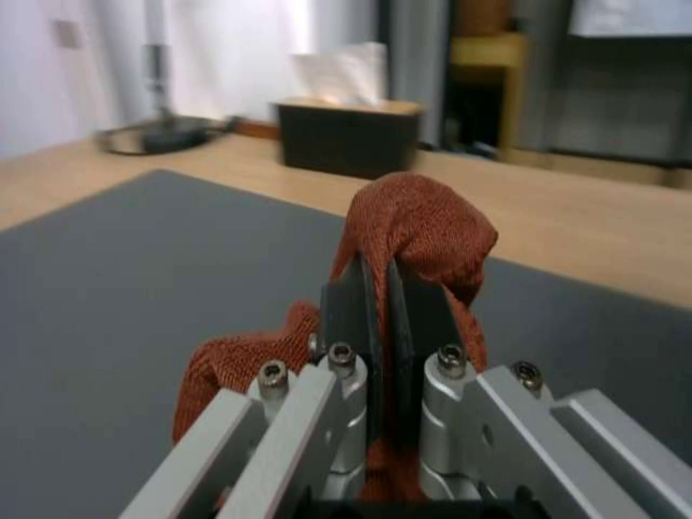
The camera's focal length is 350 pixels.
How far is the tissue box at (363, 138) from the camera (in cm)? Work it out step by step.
True size ≈ 22.8 cm
Edge pixels: (280, 136), (418, 140)
Size in pixels = √((418 − 280)² + (140 − 136)²) = 138 px
Depth = focal length × true size ÷ size in pixels = 350 × 22.8 ÷ 138 = 57.8 cm
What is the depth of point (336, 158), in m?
0.567
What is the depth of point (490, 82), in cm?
214.6
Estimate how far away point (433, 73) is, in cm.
105.6
